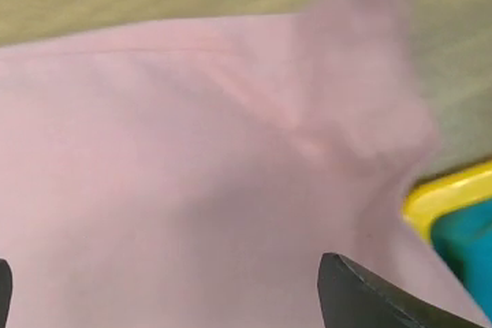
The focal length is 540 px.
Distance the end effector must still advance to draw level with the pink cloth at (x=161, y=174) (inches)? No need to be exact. 4
